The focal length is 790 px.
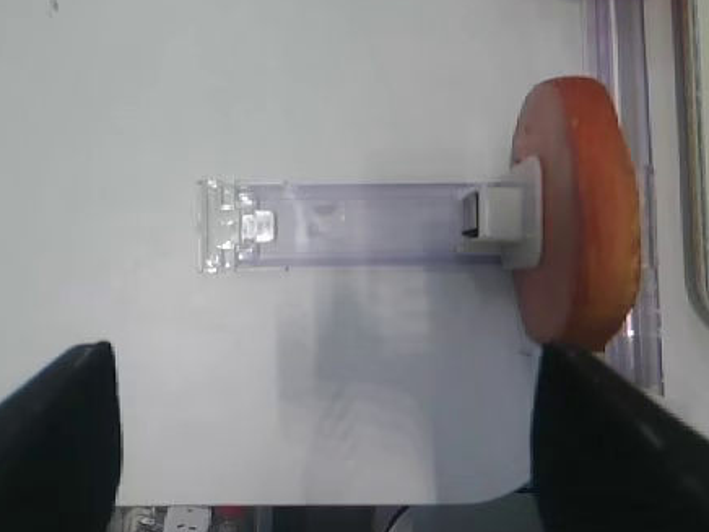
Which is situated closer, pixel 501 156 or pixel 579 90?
pixel 579 90

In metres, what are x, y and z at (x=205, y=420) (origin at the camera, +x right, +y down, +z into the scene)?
(-0.061, 0.063, 0.331)

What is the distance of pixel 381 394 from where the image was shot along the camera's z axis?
1.093 ft

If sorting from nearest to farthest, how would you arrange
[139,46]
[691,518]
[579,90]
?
[691,518] → [579,90] → [139,46]

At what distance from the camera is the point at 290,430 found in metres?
0.332

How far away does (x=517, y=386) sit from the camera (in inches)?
13.21

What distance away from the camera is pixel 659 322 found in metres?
0.338

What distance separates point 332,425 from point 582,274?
0.439 ft

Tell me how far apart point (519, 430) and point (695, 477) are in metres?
0.258

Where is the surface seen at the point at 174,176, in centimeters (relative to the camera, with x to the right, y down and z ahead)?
(-7.6, -3.7, 33.0)

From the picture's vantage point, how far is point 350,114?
0.334 metres

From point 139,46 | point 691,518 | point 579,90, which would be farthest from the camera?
point 139,46

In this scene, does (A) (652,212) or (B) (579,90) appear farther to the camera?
(A) (652,212)

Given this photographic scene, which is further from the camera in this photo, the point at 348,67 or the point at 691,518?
the point at 348,67

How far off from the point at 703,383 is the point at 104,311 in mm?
247

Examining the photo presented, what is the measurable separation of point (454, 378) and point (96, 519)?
0.773ft

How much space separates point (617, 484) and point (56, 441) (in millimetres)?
65

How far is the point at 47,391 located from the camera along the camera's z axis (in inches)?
3.91

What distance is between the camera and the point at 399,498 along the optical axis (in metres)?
0.333

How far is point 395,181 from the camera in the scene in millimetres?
334

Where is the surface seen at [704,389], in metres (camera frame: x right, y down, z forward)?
(0.142, 0.049, 0.340)

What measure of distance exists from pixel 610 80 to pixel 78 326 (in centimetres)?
24.5

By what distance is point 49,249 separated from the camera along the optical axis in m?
0.328
